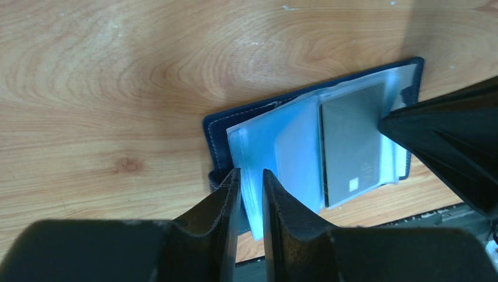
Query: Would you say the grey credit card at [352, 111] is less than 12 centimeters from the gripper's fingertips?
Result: Yes
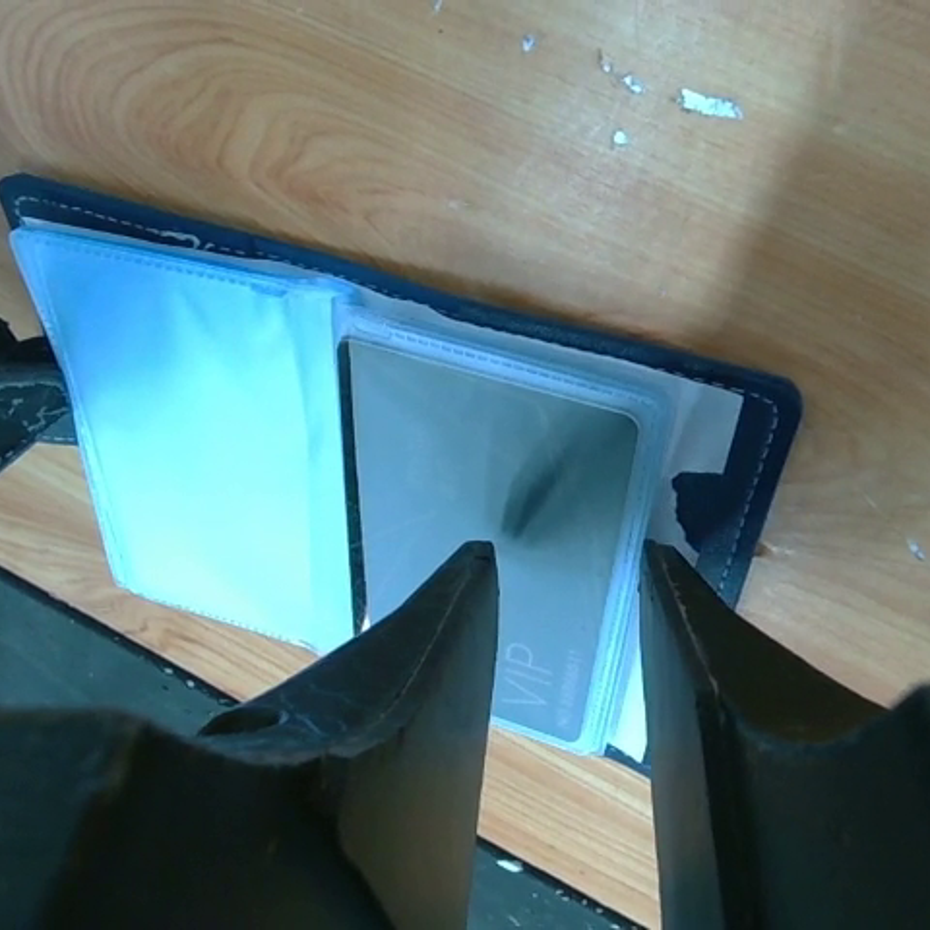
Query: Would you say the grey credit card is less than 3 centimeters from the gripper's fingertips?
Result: Yes
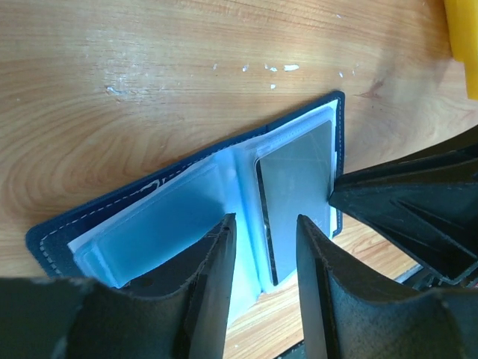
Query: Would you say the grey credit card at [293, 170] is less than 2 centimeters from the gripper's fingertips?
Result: No
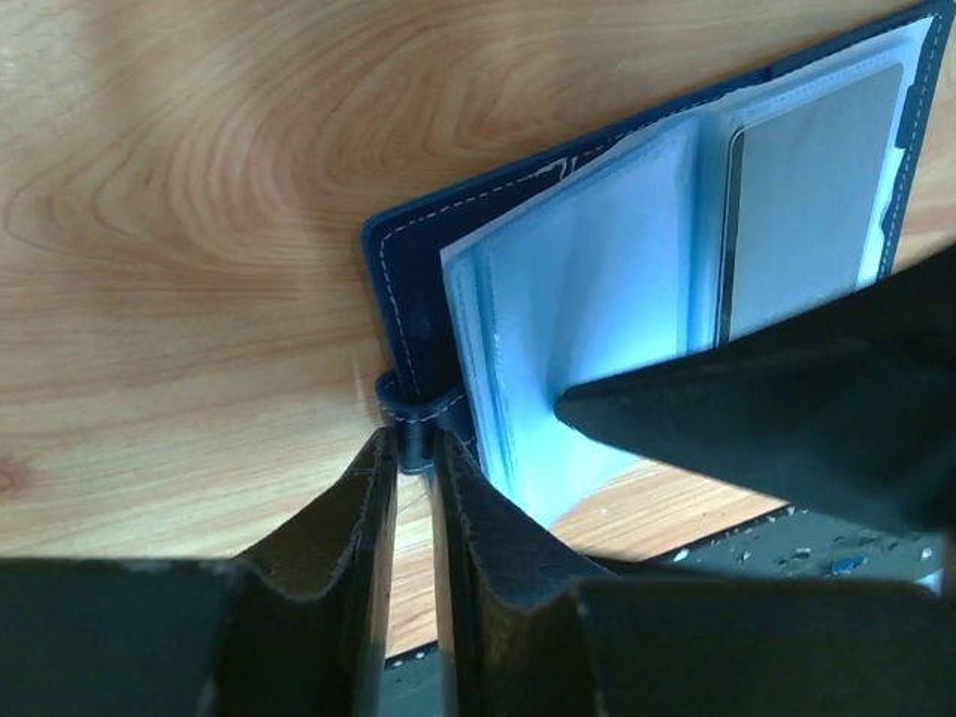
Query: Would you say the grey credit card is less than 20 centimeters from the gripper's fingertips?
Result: Yes
